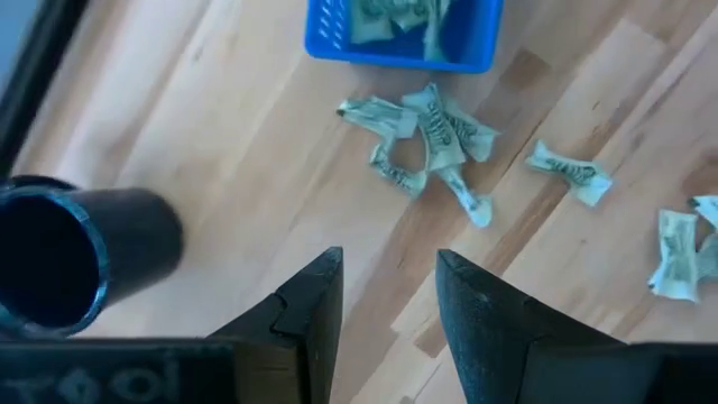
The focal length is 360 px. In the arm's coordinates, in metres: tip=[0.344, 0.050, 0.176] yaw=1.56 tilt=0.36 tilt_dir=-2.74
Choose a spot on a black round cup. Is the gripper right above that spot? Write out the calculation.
Black round cup: at (79, 264)
Where the gripper would land: (409, 224)
Gap right in the picture ~ -0.258 m
Gap up in the picture ~ -0.030 m
Picture right, in the arm's axes = (cos(yaw), sin(yaw)) = (cos(1.56), sin(1.56)) = (0.011, 1.000)
Picture up, in the arm's axes = (-sin(yaw), cos(yaw)) = (-1.000, 0.011)
Move = gap right * picture right + gap up * picture up = -0.258 * (0.011, 1.000) + (-0.030) * (-1.000, 0.011) = (0.027, -0.258) m
Target = tip + move = (0.344, 0.050) + (0.027, -0.258) = (0.371, -0.208) m
Length of the move = sqrt(0.027**2 + (-0.258)**2) = 0.259 m
Lined up (within 0.02 m)? 0.259 >= 0.02, so no
